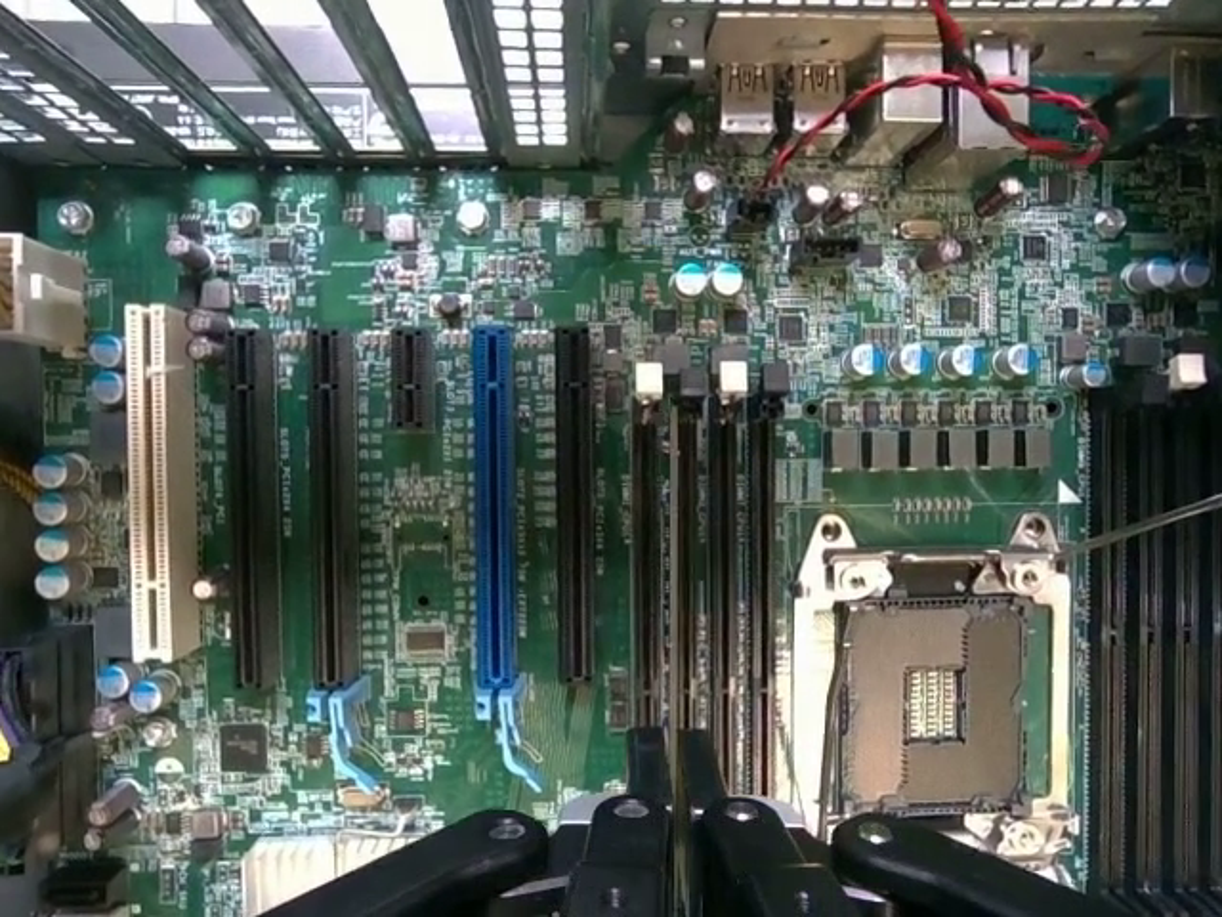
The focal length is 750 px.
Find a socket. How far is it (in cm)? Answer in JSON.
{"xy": [938, 671], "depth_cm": 20.1}
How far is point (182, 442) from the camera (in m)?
0.185
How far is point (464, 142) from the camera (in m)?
0.183
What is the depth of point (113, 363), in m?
0.184
